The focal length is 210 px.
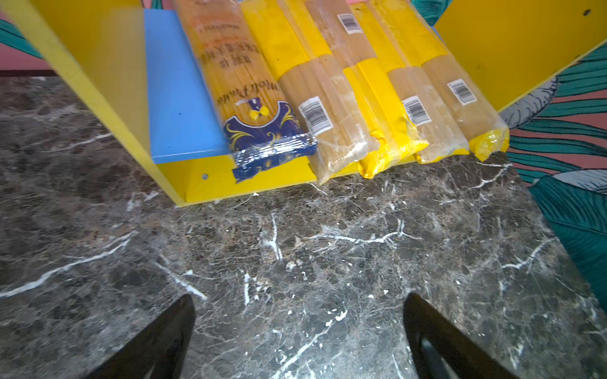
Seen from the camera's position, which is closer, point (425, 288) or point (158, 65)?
point (158, 65)

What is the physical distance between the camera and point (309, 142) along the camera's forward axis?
206mm

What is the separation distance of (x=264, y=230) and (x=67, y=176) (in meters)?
0.290

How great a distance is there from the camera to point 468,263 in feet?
1.358

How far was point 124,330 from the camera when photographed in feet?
0.844

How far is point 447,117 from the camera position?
10.92 inches

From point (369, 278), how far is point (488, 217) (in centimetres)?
31.8

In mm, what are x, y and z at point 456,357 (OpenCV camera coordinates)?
(47, 48, 68)

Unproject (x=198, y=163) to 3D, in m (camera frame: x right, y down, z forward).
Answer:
(-0.169, -0.039, 0.338)

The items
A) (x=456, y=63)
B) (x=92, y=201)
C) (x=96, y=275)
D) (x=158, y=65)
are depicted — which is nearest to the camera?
(x=158, y=65)

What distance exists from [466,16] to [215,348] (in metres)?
0.612

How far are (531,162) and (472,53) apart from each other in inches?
16.16

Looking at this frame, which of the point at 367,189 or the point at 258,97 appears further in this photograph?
the point at 367,189

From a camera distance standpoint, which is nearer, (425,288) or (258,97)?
(258,97)

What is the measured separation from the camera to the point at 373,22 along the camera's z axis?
0.317m

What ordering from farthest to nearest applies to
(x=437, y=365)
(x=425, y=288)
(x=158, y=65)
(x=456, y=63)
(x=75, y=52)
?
(x=425, y=288) > (x=456, y=63) > (x=158, y=65) > (x=75, y=52) > (x=437, y=365)

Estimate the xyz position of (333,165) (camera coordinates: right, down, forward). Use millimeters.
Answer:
(30, -23, 213)

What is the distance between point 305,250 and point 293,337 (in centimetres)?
11.0

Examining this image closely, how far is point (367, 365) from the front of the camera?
31.0 cm

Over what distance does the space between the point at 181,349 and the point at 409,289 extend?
374 mm

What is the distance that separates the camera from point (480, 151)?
11.29 inches

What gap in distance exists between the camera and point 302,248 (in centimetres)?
34.4

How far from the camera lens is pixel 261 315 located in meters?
0.298
